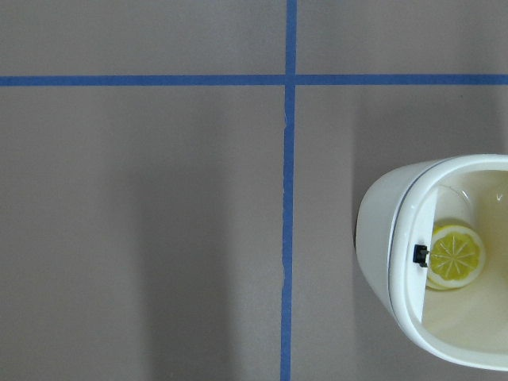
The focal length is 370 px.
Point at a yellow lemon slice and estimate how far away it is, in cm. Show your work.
Location: (456, 255)
Opposite edges: (453, 289), (461, 224)
Span in the image = sqrt((461 - 453)^2 + (289 - 224)^2) = 65 px
Actual span ≈ 6.2 cm
Distance = focal length * actual span / span in the image = 370 * 6.2 / 65 = 35.3 cm
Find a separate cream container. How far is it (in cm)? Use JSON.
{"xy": [381, 239], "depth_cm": 25.4}
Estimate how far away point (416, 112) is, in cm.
35.4
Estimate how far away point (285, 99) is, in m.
0.359
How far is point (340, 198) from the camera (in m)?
0.360
